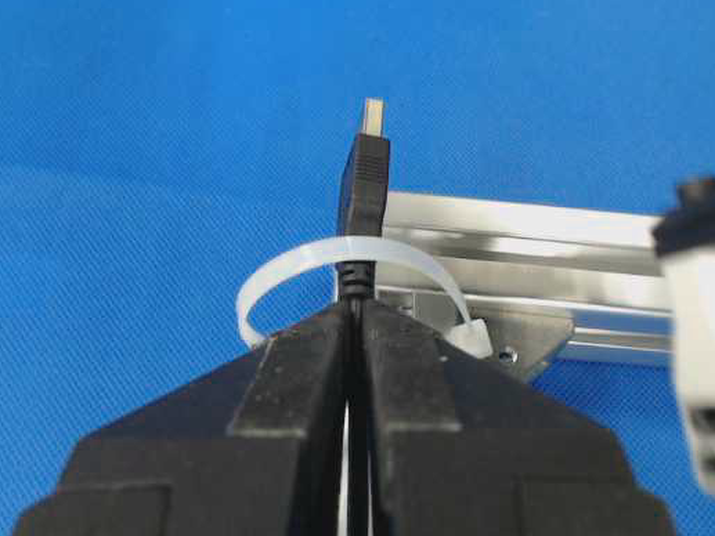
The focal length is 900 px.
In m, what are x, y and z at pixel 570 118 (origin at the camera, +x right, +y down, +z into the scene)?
(0.066, -0.047, 0.279)

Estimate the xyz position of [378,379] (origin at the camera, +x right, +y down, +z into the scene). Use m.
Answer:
(0.003, 0.014, 0.114)

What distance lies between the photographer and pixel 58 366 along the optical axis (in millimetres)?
222

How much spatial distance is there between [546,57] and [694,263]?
0.198 metres

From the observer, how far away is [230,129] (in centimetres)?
26.6

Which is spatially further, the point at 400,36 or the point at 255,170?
the point at 400,36

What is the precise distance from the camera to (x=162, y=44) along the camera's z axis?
281 mm

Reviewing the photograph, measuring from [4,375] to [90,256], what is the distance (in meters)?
0.038

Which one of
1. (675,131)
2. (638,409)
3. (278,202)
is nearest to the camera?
(638,409)

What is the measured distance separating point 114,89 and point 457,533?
223 millimetres

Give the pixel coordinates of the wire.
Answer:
(364,198)

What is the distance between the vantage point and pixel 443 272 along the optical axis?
16.2cm

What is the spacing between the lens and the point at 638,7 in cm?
30.8

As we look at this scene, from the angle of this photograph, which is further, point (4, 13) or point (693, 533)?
point (4, 13)

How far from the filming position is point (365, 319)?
0.464 feet

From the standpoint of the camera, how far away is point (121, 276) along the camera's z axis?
9.32 inches

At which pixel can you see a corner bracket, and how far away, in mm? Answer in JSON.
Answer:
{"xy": [520, 329], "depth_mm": 211}

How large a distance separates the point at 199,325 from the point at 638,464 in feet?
0.381

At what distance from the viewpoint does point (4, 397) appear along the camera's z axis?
217mm
